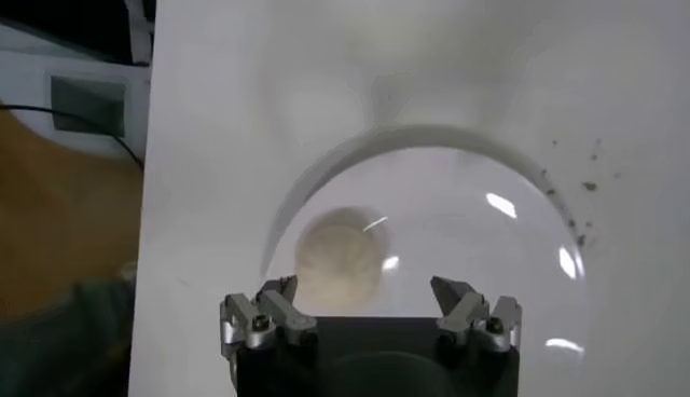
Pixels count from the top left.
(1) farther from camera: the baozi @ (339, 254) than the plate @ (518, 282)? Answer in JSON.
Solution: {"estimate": false}
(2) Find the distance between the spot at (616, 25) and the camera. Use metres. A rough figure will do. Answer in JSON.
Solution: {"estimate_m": 0.35}
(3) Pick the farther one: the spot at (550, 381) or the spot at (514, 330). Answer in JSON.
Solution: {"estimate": "spot at (550, 381)"}
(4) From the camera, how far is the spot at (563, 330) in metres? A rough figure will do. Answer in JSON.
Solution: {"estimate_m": 0.35}
